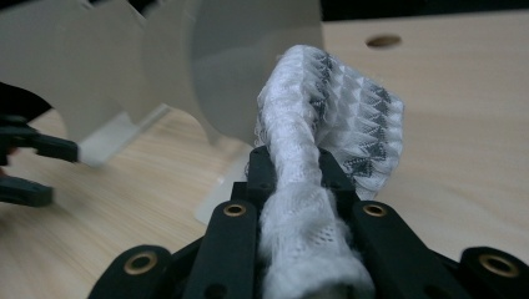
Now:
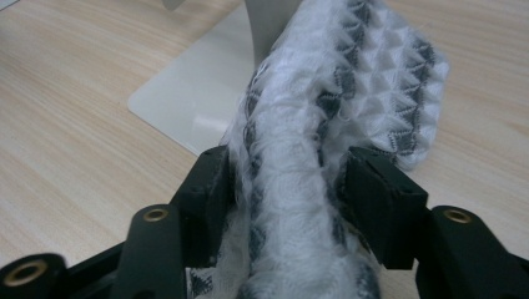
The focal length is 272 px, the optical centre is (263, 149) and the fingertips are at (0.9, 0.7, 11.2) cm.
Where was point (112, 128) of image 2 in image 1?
[185, 227]
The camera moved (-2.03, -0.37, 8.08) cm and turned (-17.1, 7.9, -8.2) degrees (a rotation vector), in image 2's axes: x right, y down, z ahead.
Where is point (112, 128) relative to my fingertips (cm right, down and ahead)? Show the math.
Match in image 1: (185, 227)
Lens distortion: small
With the camera's turn undone = (185, 227) rotated by (17.1, -7.9, 8.2) degrees = (141, 131)
Disparity in x = 141 - 112 = 29 px
Pixels from centre = 141 - 263 = -122 px
Depth = (focal length * move right - pixels from centre * move ahead) / disparity = (272 * (-2.03) - (-122) * 8.08) / 29 = (-552.16 - (-985.76)) / 29 = 433.6 / 29 = 15.0 cm
Right of the camera = (x - centre x) * depth / focal length = (112 - 263) * 15.0 / 272 = -8.3 cm
Down from the camera = (y - centre y) * depth / focal length = (128 - 149) * 15.0 / 272 = -1.2 cm
Offset = (right, down, depth) - fingertips = (-8.3, -1.2, 15.0) - (0.9, 0.7, 11.2) = (-9.2, -1.9, 3.8) cm
Would the fingertips close on that exact spot? no
